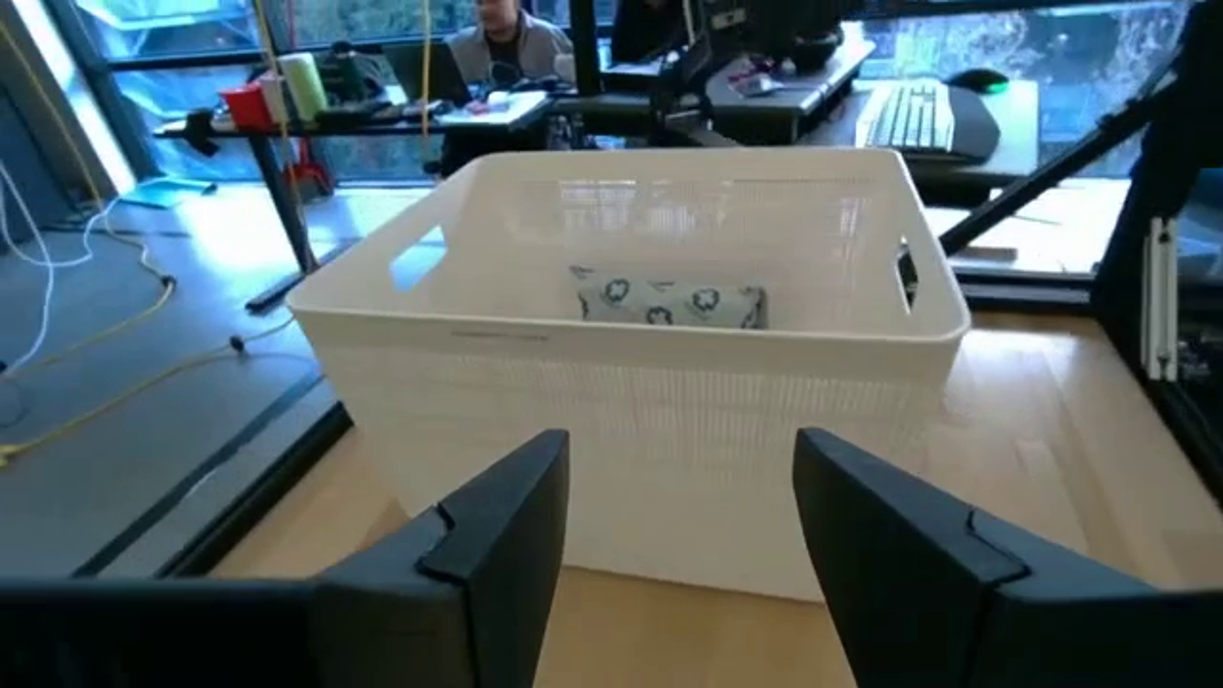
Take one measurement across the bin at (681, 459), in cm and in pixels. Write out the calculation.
True size ≈ 33.8 cm
Edge pixels: (329, 374), (946, 374)
Size in the image = 946 − 329 = 617 px
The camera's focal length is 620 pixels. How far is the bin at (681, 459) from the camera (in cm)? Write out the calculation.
Distance = focal length × true size / size in the image = 620 × 33.8 / 617 = 34.0 cm
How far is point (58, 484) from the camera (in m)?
1.833
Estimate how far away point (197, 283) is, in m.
2.978
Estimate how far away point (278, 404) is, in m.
2.122
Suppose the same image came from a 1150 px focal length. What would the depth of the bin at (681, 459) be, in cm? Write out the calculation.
Distance = focal length × true size / size in the image = 1150 × 33.8 / 617 = 63.0 cm
